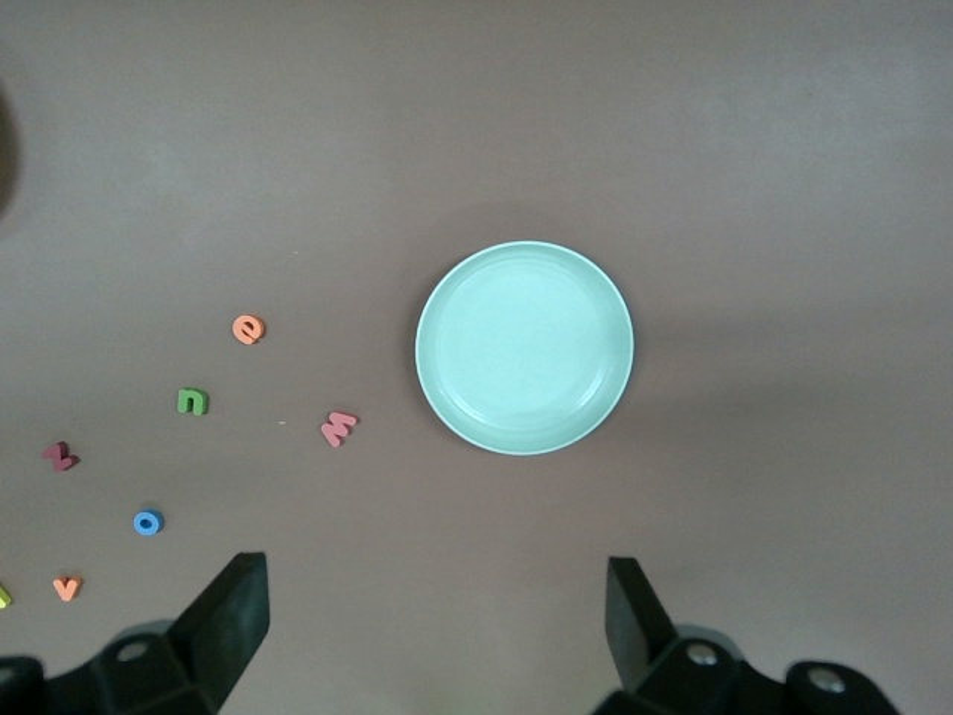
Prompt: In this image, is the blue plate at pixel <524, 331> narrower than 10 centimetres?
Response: No

